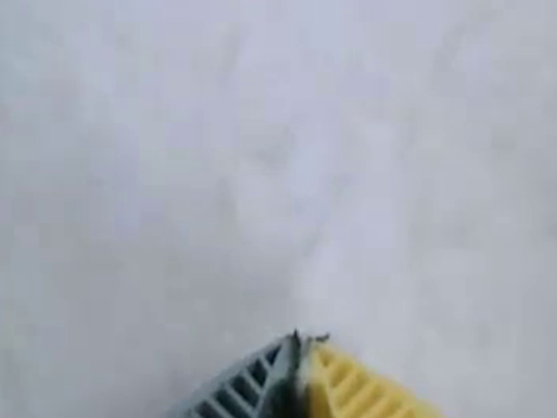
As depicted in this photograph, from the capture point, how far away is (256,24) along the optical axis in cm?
15.4

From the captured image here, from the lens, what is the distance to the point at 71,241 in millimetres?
148

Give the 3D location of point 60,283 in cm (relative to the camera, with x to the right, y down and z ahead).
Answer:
(-4.4, 1.5, 14.7)

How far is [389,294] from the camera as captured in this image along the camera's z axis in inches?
5.73

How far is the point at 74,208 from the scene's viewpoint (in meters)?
0.15

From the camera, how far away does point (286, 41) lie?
153 mm

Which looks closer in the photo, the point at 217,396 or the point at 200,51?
the point at 217,396

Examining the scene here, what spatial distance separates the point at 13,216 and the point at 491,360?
0.10m

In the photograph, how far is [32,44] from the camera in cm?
15.4

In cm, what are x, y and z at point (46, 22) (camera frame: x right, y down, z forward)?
(-4.8, -3.9, 15.5)

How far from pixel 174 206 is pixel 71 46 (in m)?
0.04

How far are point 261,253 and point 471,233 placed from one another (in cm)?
4.4

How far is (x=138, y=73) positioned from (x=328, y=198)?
1.88 inches

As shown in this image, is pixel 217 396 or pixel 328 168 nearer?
pixel 217 396

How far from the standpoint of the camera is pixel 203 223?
0.15m

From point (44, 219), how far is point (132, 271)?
2.1 cm

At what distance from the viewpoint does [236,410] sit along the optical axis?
0.11 metres

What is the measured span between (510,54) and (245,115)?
0.194ft

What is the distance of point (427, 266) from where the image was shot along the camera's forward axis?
0.15 metres

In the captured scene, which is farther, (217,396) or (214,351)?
(214,351)

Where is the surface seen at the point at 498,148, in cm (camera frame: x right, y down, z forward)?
(4.7, -1.3, 14.9)
